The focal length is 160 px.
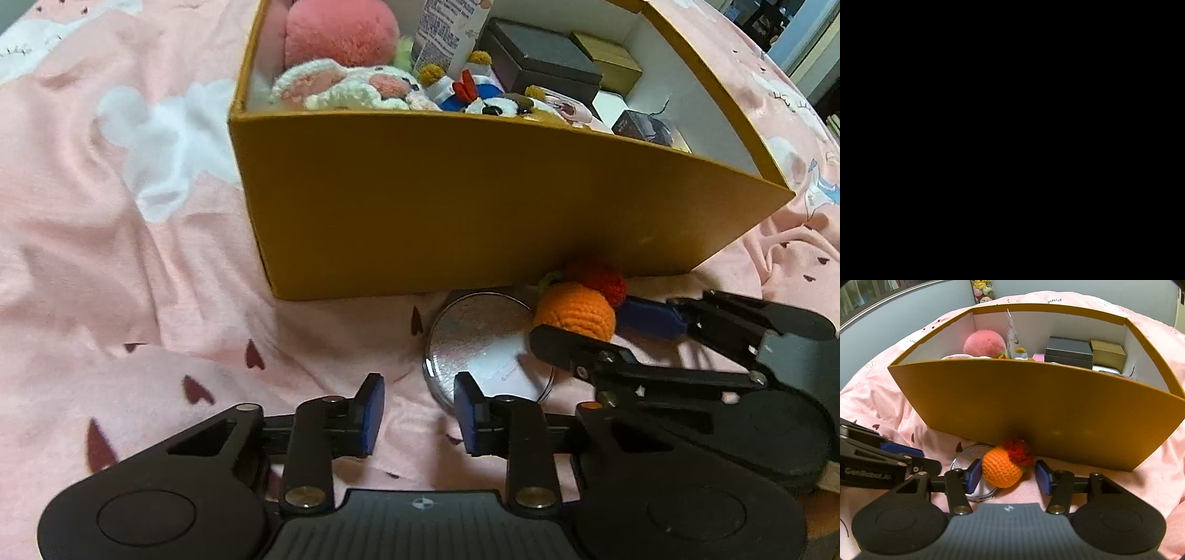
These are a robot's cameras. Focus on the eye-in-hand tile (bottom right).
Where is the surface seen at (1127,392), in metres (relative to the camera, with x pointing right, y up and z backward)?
(0.072, 0.020, -0.078)

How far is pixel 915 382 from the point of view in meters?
0.145

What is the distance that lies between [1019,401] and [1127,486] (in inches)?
5.36

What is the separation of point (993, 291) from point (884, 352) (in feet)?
6.423

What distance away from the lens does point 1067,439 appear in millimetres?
135

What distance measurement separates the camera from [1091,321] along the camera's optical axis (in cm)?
20.5

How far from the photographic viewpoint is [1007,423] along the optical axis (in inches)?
5.77

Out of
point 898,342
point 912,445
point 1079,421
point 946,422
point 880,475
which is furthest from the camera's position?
point 898,342

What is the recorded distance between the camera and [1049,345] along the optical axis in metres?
0.222

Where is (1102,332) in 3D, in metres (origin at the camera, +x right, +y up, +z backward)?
(0.159, 0.159, -0.211)

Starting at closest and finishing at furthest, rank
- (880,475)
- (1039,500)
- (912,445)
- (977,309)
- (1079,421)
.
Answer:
(880,475) → (1079,421) → (1039,500) → (912,445) → (977,309)

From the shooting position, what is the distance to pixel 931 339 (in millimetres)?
194

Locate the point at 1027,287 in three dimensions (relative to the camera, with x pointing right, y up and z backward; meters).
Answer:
(0.213, 1.687, -1.437)

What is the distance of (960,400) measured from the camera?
143mm

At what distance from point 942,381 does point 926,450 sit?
12.8cm

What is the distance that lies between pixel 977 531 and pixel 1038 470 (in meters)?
0.089

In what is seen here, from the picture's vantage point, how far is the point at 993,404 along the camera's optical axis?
0.132 m

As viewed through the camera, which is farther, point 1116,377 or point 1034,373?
point 1034,373

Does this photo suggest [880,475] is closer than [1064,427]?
Yes

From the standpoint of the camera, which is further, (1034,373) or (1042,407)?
(1042,407)

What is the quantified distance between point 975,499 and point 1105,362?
0.887 ft

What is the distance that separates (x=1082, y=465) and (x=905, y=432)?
25.3cm

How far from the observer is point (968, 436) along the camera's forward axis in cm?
20.0
